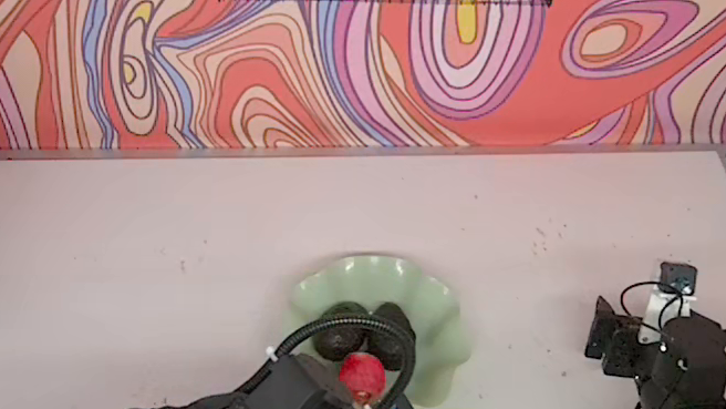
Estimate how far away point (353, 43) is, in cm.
114.2
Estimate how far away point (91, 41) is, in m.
1.126
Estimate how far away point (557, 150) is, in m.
1.284
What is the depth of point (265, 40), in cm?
113.0
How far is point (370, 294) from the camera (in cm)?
103.7
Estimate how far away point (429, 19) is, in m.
1.120
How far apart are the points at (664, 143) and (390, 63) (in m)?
0.472
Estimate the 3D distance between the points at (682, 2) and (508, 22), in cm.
23.3
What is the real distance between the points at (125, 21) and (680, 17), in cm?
76.0
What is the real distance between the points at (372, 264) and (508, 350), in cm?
20.3
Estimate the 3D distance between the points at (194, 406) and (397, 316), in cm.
45.2
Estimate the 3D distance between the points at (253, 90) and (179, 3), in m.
0.171
